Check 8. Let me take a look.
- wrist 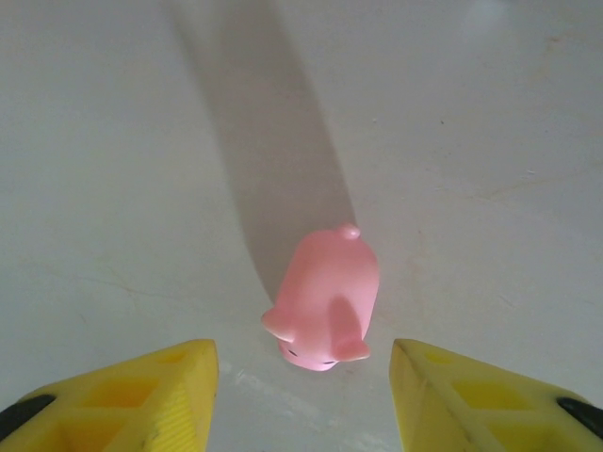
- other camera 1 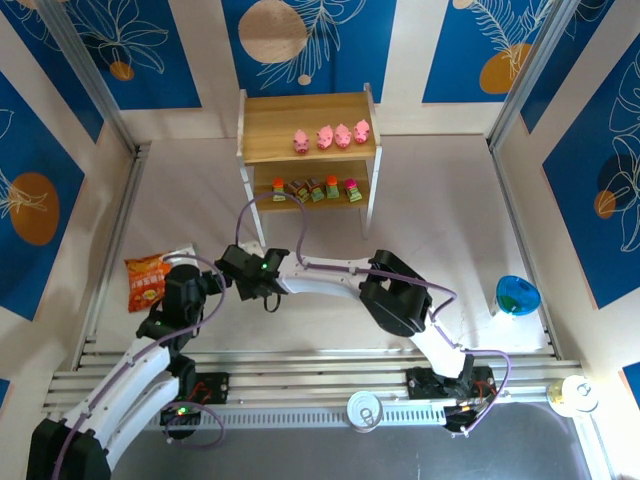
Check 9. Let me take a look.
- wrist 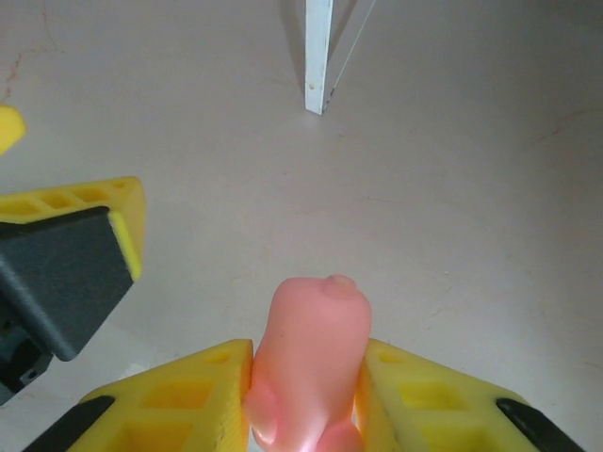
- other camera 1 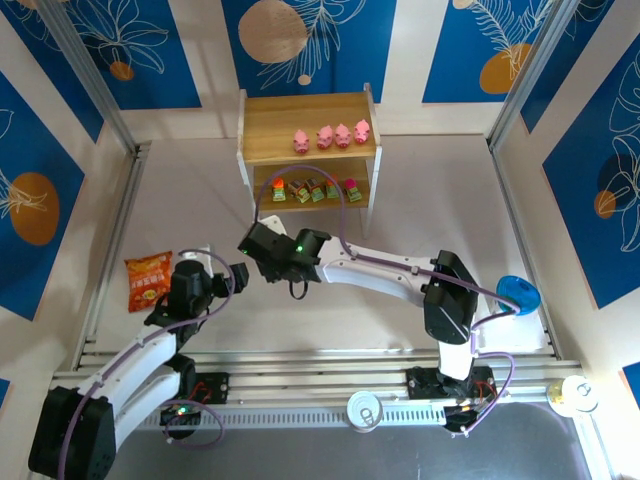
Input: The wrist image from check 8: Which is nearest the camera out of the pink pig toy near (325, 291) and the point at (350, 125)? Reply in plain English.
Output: Closer: the pink pig toy near (325, 291)
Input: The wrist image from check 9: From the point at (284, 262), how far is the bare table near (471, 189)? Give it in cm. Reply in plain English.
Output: Roughly 13.2 centimeters in a straight line.
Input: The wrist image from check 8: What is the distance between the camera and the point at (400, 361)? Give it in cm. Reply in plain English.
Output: The point at (400, 361) sits about 8.6 centimeters away.
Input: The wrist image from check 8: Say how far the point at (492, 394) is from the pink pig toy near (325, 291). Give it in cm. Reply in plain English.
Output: I get 4.8 centimeters.
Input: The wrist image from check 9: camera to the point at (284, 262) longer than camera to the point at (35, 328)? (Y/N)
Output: Y.
